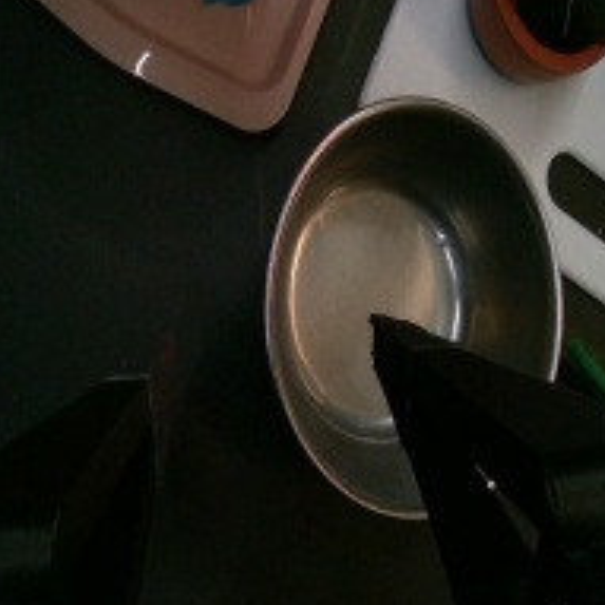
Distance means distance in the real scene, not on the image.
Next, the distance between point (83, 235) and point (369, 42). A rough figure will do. 15 cm.
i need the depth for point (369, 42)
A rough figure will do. 24 cm.
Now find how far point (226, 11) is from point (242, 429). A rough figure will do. 15 cm.
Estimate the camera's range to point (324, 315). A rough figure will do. 23 cm.
